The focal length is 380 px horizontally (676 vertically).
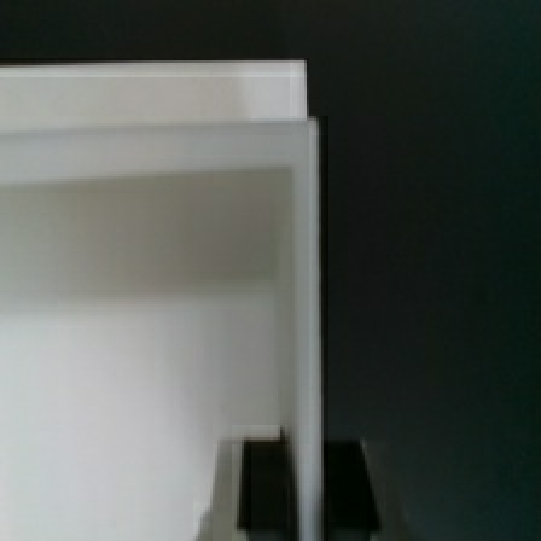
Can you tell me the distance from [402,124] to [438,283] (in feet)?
0.166

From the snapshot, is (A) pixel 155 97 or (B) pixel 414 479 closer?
(A) pixel 155 97

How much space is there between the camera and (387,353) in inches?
7.76

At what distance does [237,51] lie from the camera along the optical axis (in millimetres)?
176

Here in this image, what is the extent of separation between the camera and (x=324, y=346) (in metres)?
0.192

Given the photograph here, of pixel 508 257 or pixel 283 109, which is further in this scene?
pixel 508 257

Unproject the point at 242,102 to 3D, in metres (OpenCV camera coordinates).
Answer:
(-0.013, -0.037, 0.154)

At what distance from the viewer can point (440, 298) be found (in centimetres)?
19.9

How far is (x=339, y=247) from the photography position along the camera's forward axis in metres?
0.190

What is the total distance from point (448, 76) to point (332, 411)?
0.366 feet

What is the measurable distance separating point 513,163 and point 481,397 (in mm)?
72

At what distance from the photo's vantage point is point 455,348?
7.97 inches

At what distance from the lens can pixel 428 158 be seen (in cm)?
19.3

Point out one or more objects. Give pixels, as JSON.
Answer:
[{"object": "housing", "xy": [146, 315]}]

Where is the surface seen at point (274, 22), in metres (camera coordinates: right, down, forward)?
(0.000, -0.064, 0.178)

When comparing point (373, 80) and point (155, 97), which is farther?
point (373, 80)

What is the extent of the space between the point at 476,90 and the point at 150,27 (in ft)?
0.525

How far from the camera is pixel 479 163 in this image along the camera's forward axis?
198 millimetres
